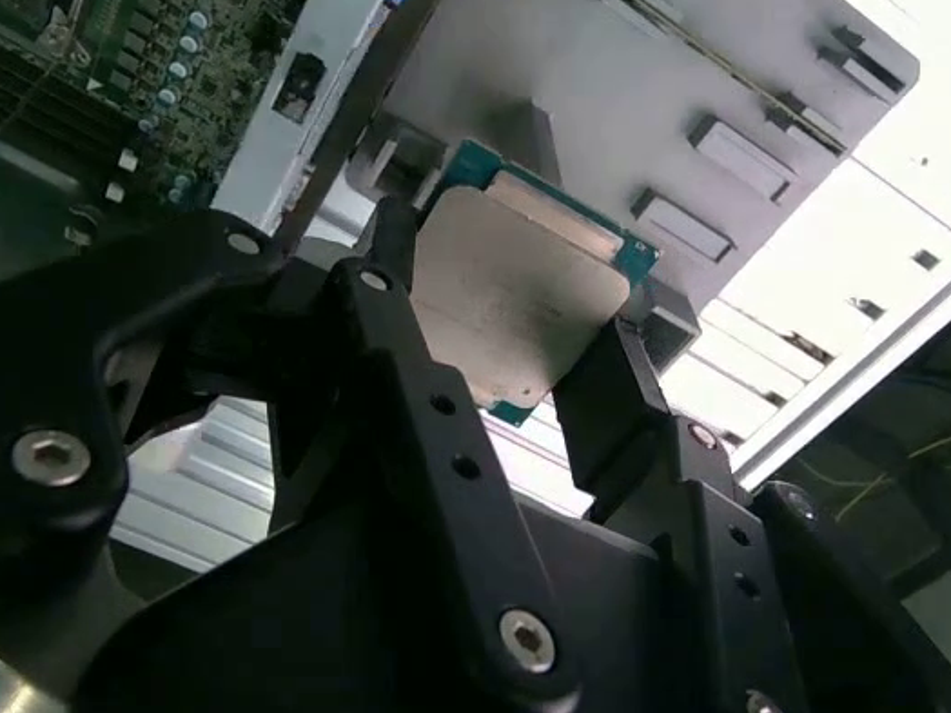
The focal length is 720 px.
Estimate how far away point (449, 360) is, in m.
0.149
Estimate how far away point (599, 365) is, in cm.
14.2
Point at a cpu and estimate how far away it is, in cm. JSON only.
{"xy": [519, 300], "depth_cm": 14.1}
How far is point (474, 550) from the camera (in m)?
0.067
